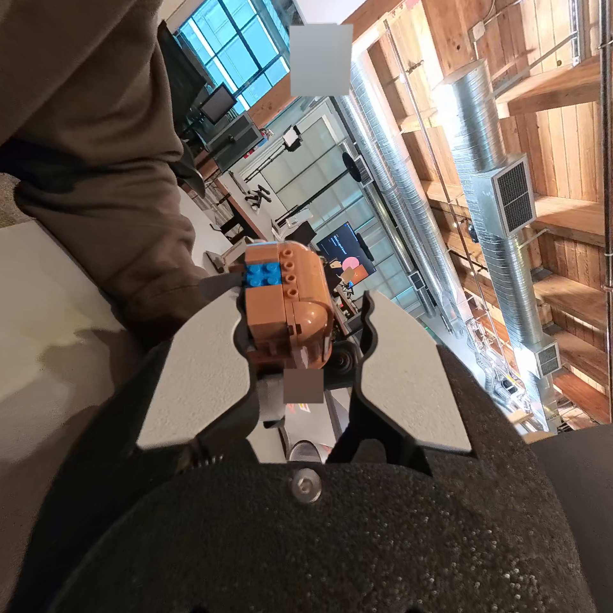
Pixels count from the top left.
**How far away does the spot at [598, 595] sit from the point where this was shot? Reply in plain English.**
Estimated at 0.32 m.

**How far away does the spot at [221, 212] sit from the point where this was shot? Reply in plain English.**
3.40 m or so.

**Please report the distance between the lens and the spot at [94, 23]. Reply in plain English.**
0.18 m, roughly.

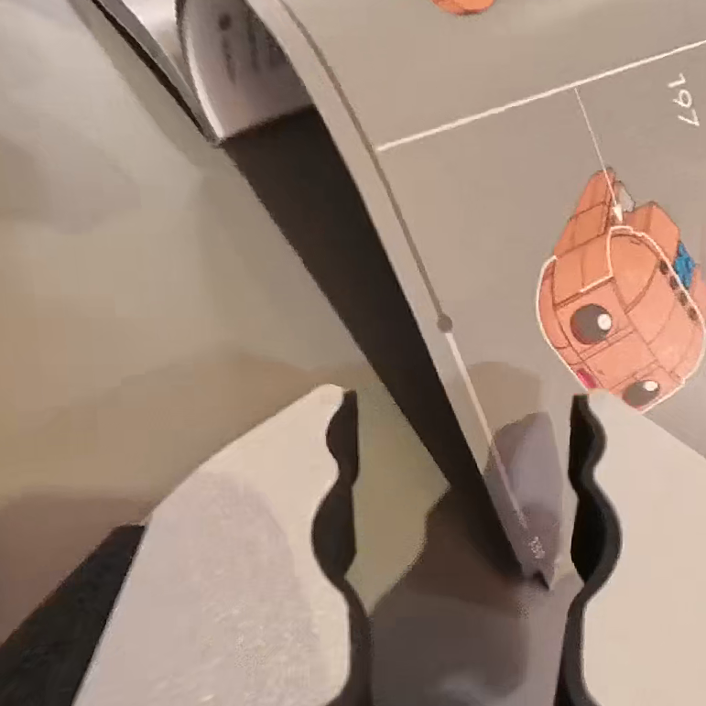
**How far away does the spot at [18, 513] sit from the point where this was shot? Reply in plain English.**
Estimated at 0.15 m.

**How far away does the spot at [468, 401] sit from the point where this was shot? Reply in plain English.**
0.15 m or so.

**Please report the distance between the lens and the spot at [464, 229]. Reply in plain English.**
0.15 m, roughly.

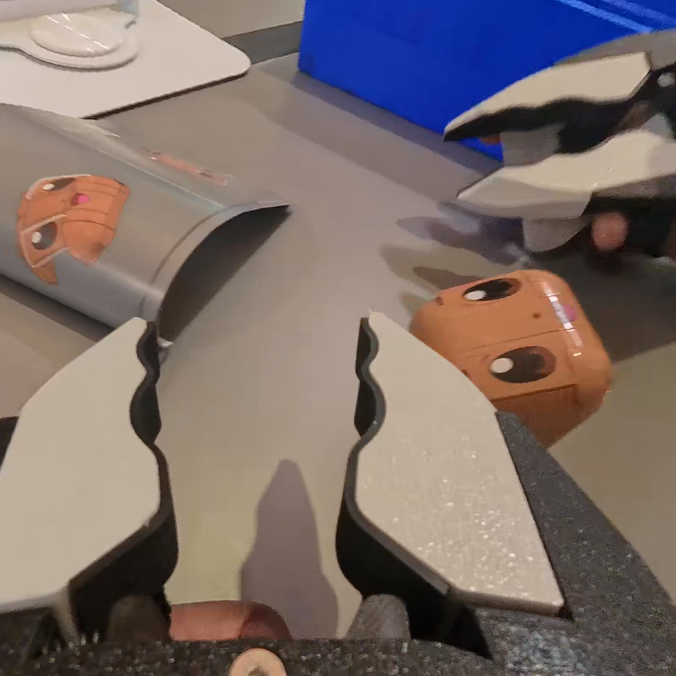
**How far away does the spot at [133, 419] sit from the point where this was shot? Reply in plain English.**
Estimated at 0.09 m.

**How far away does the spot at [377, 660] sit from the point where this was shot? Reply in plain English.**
0.05 m or so.

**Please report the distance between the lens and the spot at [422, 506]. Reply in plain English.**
0.08 m, roughly.

